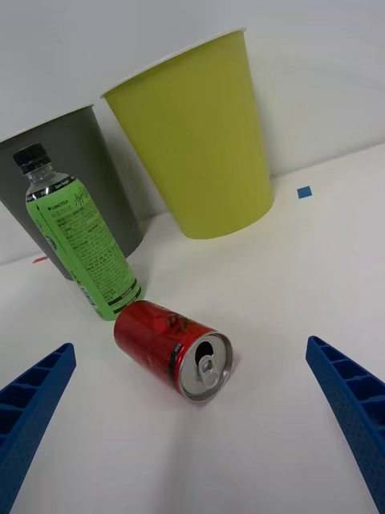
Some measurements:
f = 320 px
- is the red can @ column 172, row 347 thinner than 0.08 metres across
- Yes.
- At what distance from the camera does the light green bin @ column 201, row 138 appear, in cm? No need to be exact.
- 38 centimetres.
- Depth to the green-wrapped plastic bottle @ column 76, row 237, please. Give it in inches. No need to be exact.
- 13 inches.
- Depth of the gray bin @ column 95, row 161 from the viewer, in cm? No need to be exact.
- 46 centimetres.
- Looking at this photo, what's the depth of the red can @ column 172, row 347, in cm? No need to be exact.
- 23 centimetres.
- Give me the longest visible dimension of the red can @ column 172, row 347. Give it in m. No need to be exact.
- 0.11 metres.
